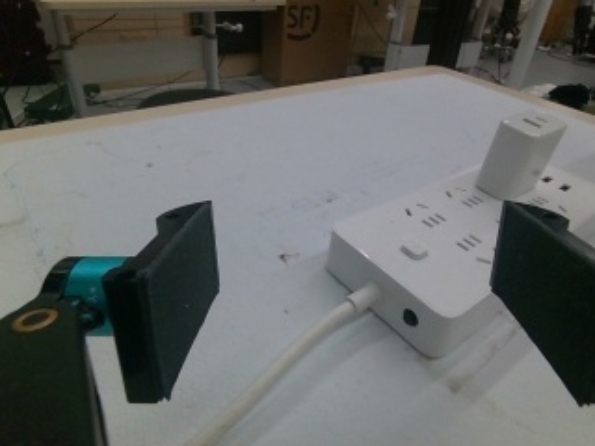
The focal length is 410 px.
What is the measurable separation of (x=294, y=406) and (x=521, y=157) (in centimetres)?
20.3

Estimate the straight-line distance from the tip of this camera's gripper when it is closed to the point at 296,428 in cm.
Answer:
9.3

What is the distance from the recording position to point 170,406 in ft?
0.56

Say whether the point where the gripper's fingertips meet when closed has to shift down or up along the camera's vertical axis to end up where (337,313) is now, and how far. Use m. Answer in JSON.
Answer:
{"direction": "down", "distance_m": 0.036}

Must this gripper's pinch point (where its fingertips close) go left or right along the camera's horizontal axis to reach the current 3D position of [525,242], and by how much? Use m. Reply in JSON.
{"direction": "right", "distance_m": 0.037}

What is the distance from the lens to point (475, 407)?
17.4 centimetres

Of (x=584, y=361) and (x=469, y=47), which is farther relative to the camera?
(x=469, y=47)

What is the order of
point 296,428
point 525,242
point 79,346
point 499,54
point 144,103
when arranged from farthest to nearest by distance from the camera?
1. point 499,54
2. point 144,103
3. point 296,428
4. point 525,242
5. point 79,346

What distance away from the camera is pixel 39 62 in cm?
230.3

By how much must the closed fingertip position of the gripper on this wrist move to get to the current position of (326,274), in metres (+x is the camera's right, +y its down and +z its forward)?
(0.001, 0.023, 0.128)

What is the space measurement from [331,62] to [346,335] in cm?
277.0

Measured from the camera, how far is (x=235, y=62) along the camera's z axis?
2658mm

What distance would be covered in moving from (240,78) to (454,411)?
2774mm

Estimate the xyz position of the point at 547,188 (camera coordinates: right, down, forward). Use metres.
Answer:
(0.183, -0.025, 0.283)

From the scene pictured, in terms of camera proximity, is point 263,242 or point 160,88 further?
point 160,88

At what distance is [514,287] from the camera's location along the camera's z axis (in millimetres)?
96

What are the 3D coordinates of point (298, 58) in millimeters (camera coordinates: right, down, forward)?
(9, -1049, 2570)

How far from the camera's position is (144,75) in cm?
173.5

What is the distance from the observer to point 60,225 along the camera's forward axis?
263 mm

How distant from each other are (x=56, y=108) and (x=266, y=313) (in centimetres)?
211.2

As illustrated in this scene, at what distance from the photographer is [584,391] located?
72 mm

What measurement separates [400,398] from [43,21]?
271.8 cm

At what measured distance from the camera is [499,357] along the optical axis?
7.72 inches

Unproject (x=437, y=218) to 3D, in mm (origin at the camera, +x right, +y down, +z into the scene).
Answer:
(86, -3, 242)

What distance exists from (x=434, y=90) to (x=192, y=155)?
38.3cm

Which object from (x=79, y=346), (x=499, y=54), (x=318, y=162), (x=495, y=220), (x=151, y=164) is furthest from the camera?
(x=499, y=54)

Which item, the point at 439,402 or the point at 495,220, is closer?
the point at 439,402
